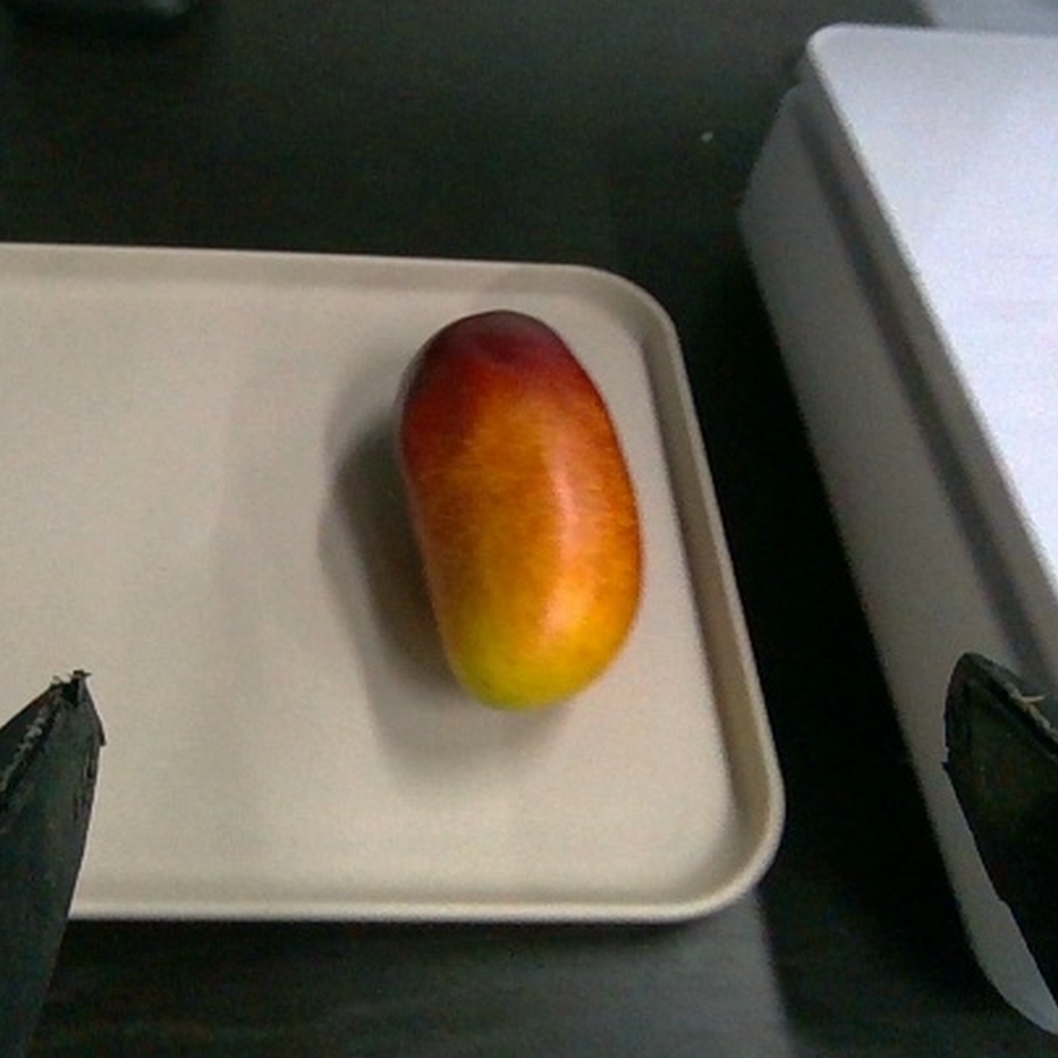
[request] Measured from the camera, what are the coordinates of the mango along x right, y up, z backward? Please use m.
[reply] (0.022, -0.001, -0.262)
